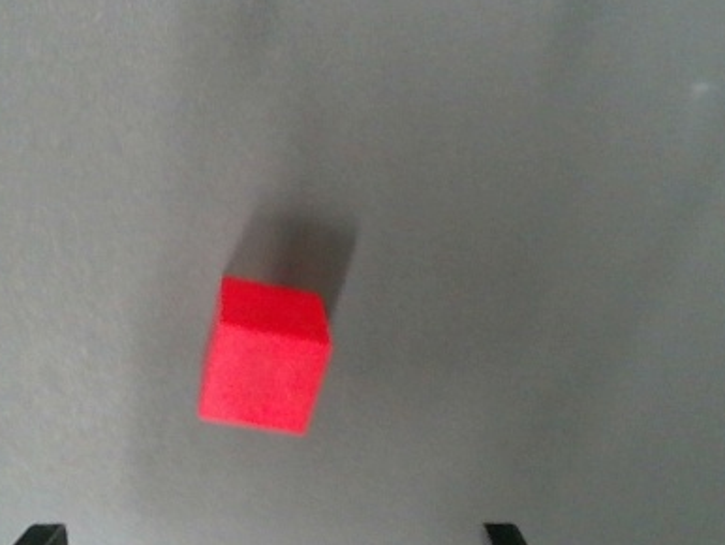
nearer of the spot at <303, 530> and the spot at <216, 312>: The spot at <216, 312>
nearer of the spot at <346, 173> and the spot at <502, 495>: The spot at <346, 173>
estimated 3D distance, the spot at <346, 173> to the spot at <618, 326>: 11.9 centimeters
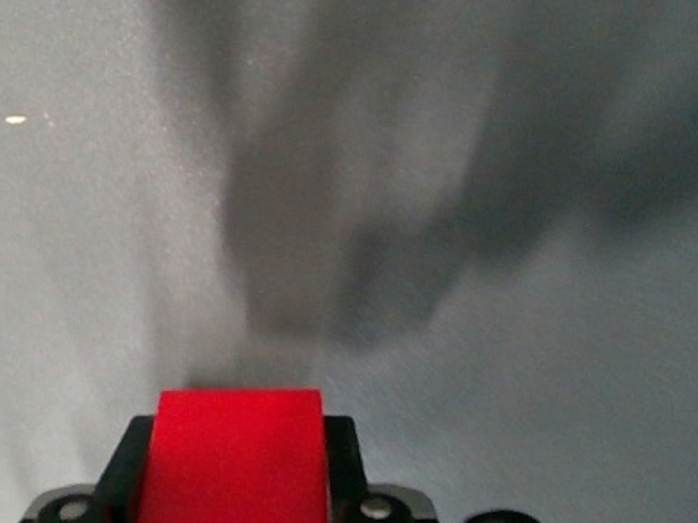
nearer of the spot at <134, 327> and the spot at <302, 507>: The spot at <302, 507>
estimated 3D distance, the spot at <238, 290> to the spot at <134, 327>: 3.6 centimeters
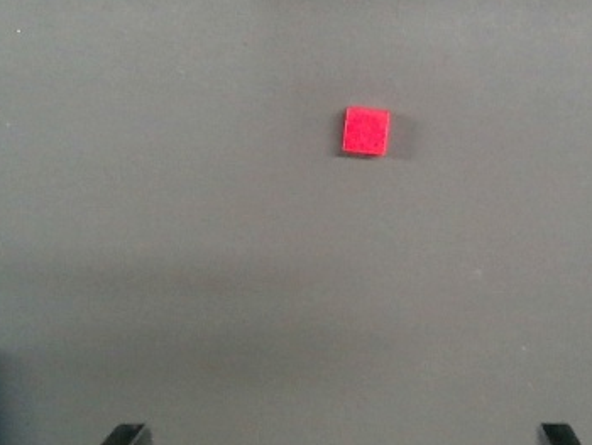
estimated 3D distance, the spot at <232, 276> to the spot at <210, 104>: 15.7 centimeters
